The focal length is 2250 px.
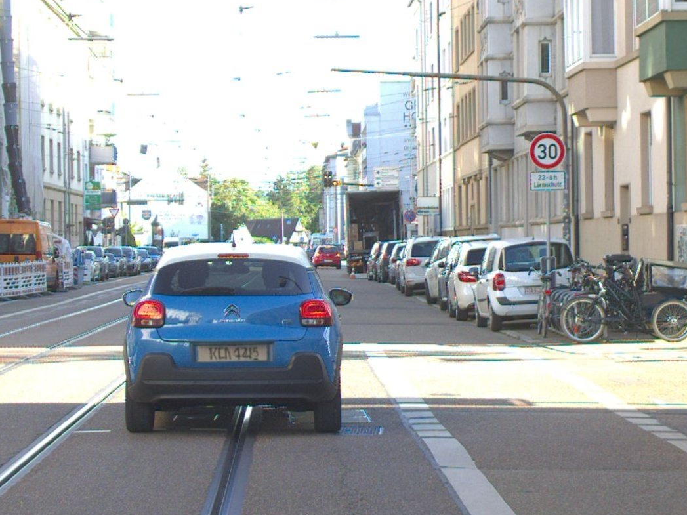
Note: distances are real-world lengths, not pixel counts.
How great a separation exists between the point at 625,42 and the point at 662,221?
5325 millimetres

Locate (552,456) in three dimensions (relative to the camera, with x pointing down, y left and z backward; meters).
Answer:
(1.40, -1.48, -15.90)

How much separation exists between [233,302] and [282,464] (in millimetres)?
1734

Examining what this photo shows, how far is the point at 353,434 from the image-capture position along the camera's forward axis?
16998 mm

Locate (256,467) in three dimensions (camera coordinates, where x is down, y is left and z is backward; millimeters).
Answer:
(1468, 612, -15787)

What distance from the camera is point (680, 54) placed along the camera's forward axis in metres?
40.1

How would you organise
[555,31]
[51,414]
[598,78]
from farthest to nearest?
1. [555,31]
2. [598,78]
3. [51,414]

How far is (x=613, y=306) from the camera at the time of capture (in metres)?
32.2

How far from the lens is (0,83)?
78.5 meters

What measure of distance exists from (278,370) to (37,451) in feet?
6.11

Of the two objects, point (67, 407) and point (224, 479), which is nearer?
point (224, 479)

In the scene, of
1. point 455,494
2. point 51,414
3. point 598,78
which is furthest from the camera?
point 598,78

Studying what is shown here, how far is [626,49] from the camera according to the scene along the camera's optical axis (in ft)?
165

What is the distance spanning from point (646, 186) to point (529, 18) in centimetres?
2426

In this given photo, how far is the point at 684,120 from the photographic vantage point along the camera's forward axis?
145 ft

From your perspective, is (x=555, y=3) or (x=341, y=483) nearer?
(x=341, y=483)

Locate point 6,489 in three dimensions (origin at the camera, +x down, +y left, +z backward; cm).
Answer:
(143, 209, -1393)

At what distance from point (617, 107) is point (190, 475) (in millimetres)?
36614

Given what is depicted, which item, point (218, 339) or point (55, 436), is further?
point (55, 436)

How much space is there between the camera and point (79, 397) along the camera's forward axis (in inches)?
863

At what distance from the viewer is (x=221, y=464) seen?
50.5ft

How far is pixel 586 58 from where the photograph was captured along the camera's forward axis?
53.0m

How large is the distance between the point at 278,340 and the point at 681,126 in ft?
94.2
